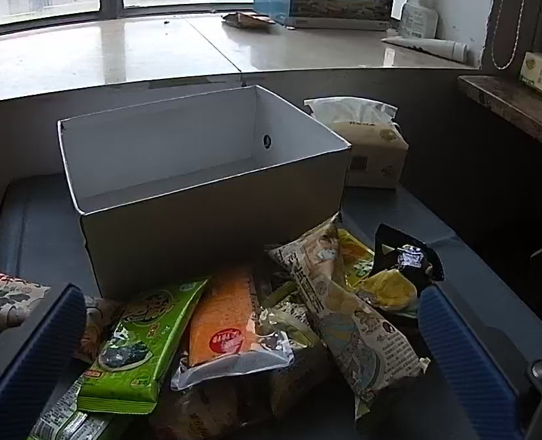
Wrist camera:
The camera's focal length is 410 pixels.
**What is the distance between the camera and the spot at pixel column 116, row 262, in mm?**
I'd say 349 millimetres.

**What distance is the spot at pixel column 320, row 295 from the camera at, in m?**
Around 0.321 metres.

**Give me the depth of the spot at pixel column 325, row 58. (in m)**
0.679 metres, roughly.

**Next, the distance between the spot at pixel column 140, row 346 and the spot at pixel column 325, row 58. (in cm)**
Just about 58.1 centimetres.

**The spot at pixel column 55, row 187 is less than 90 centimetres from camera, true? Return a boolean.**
True

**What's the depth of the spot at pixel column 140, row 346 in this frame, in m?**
About 0.293 metres.

